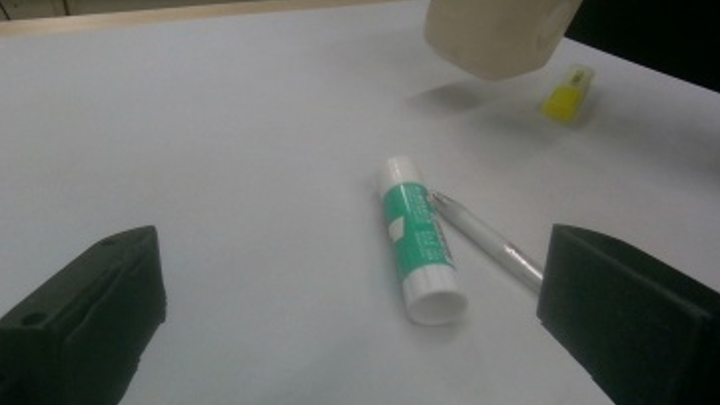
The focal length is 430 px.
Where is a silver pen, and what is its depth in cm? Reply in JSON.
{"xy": [519, 264], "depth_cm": 21.6}
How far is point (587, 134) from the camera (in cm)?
35.5
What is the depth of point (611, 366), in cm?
7.4
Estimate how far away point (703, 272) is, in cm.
24.2
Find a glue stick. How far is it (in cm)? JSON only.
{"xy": [437, 302], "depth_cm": 17.9}
